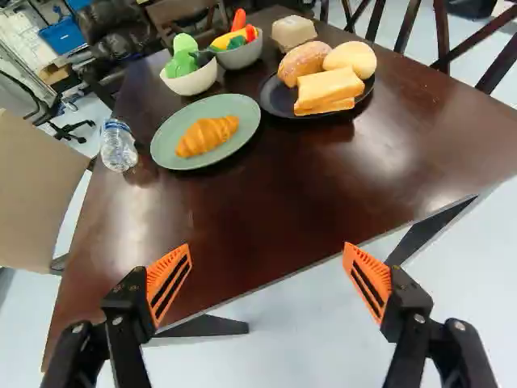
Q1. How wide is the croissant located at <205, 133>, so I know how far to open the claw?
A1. 0.062 m

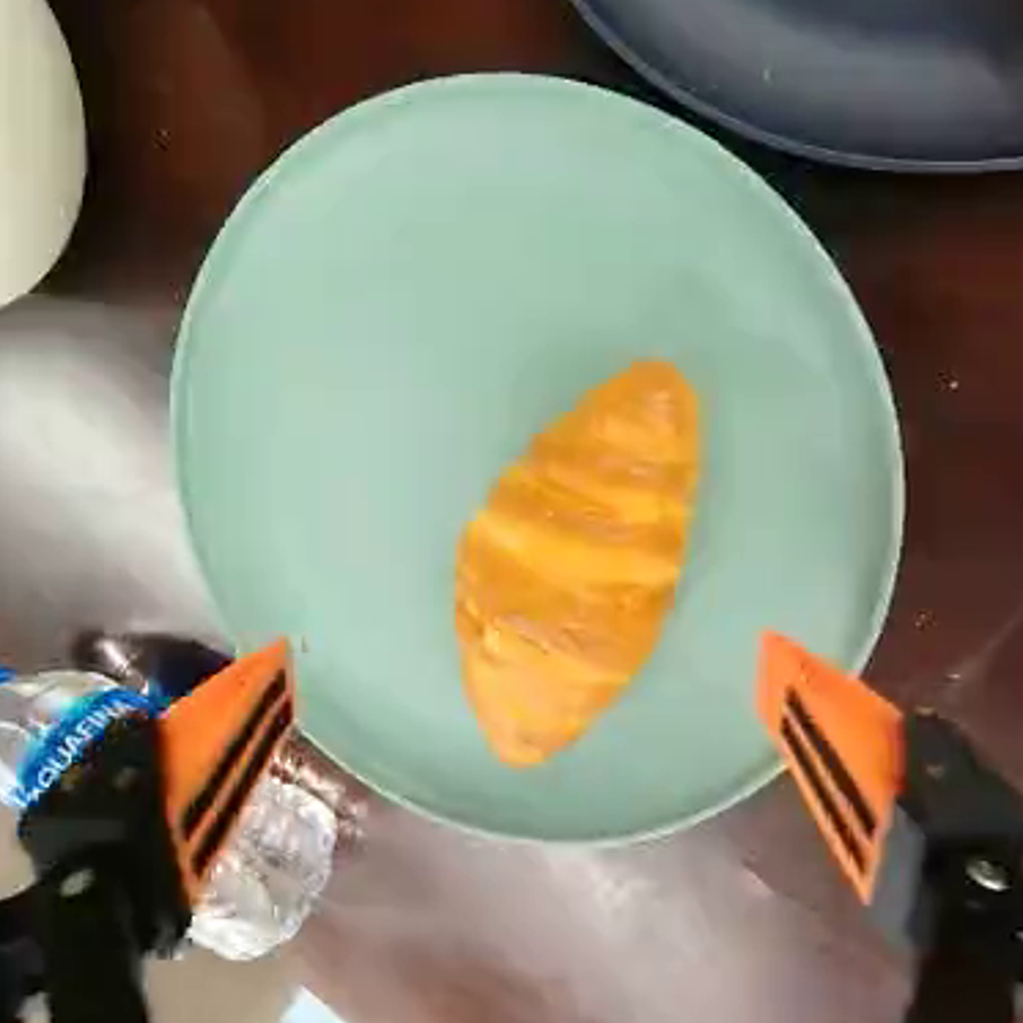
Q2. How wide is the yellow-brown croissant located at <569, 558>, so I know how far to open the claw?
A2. 0.063 m

